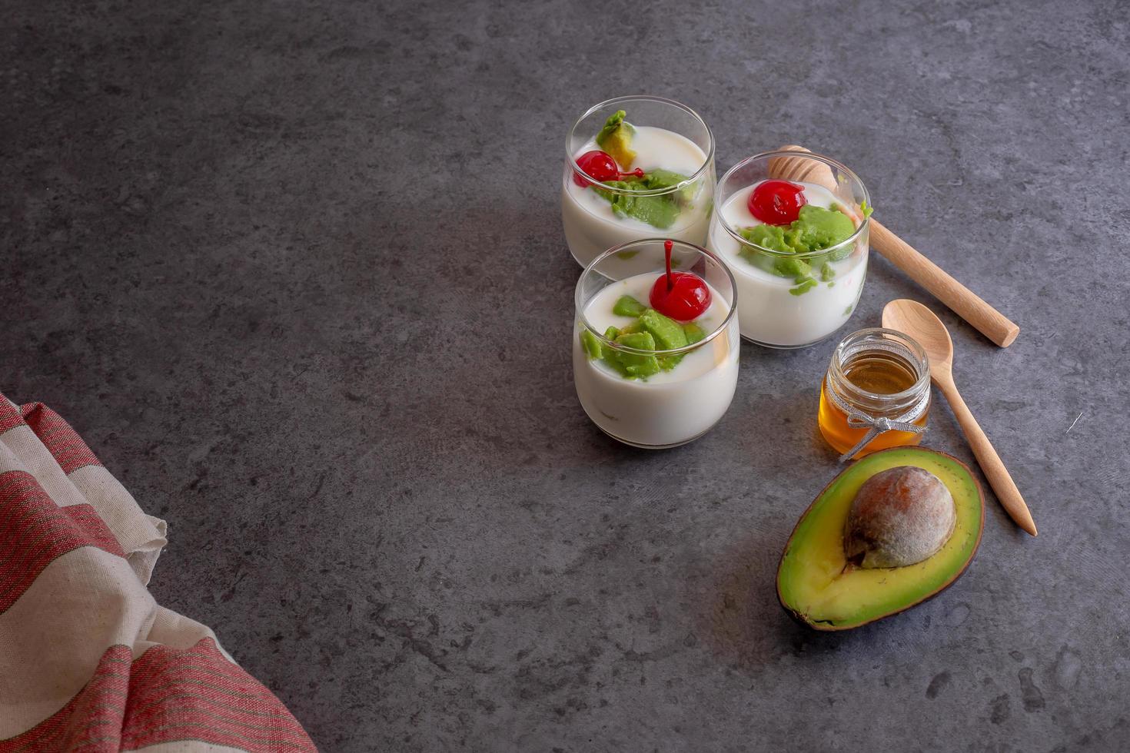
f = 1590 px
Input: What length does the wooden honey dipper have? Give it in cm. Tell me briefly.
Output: The estimate for the length of the wooden honey dipper is 15.4 cm.
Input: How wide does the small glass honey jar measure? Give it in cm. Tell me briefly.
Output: The real width of the small glass honey jar is roughly 5.2 cm.
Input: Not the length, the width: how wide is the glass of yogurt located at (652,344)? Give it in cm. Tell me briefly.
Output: The real width of the glass of yogurt located at (652,344) is roughly 7.7 cm.
